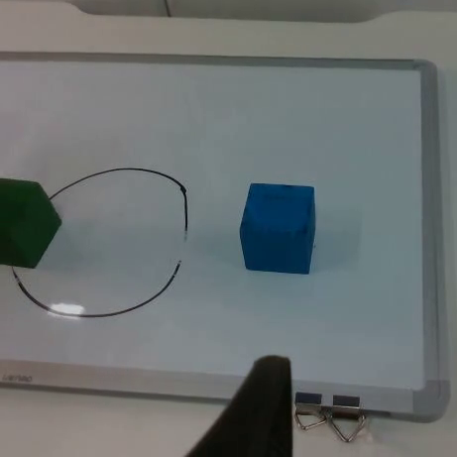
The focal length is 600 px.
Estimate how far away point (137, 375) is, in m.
0.42
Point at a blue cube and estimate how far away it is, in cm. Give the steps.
Location: (279, 216)
Opposite edges: (275, 271), (280, 185)
Apparent size = sqrt((280 - 275)^2 + (271 - 185)^2) = 86 px
True size: about 6.7 cm
Depth = focal length * true size / apparent size = 600 * 6.7 / 86 = 46.7 cm
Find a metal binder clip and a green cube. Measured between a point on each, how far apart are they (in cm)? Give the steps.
Metal binder clip: at (307, 401), depth: about 39.8 cm
Green cube: at (30, 219), depth: about 46.4 cm
Gap in the image plane: about 24.5 cm
Depth gap = 46.4 - 39.8 = 6.6 cm
Distance = sqrt(gap in the image plane^2 + depth gap^2) = sqrt(24.5^2 + 6.6^2) = 25.4 cm
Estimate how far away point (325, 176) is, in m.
0.54
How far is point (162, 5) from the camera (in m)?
0.76
